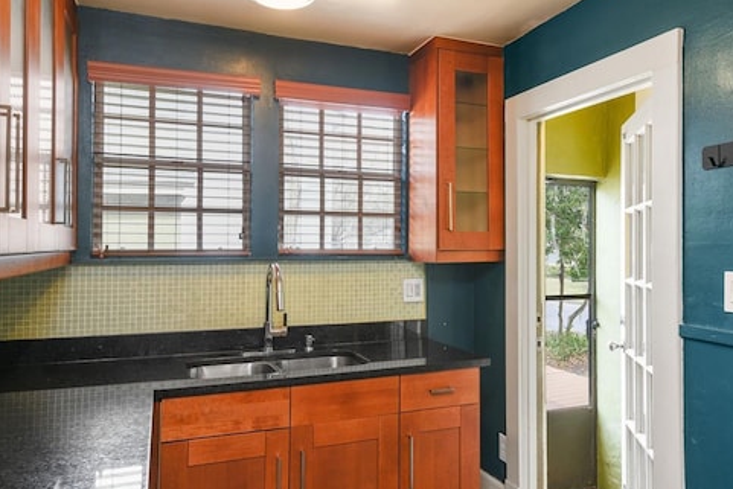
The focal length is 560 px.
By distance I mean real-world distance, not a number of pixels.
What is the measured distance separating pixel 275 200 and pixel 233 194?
0.63ft

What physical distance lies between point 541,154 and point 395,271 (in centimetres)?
96

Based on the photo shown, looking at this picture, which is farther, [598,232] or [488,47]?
[598,232]

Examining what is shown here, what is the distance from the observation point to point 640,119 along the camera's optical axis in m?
2.30

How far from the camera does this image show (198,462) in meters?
2.02

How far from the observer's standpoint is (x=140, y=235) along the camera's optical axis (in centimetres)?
257

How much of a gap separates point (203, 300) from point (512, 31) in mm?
1929

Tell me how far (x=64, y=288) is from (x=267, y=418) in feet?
3.56

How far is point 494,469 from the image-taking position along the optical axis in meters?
2.91

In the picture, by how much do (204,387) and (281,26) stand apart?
1.66 metres

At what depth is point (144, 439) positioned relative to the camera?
1.50 meters

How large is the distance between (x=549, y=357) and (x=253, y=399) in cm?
206

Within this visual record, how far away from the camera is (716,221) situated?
5.57 feet

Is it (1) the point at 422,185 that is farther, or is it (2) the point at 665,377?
(1) the point at 422,185

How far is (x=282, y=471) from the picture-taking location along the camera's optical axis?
213 cm

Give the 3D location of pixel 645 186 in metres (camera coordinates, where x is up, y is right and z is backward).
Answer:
(0.24, 1.15, -2.27)

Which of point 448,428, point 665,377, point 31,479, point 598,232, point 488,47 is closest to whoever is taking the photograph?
point 31,479

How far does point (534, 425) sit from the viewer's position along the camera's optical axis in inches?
106

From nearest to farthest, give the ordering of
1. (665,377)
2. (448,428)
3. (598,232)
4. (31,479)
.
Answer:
(31,479)
(665,377)
(448,428)
(598,232)

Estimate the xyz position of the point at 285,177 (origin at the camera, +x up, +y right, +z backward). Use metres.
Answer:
(0.33, -0.39, -2.80)

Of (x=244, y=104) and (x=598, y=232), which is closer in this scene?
(x=244, y=104)

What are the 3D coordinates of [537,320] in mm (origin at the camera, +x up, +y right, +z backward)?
(-378, 847, -2730)

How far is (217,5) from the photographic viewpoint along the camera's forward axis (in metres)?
2.46
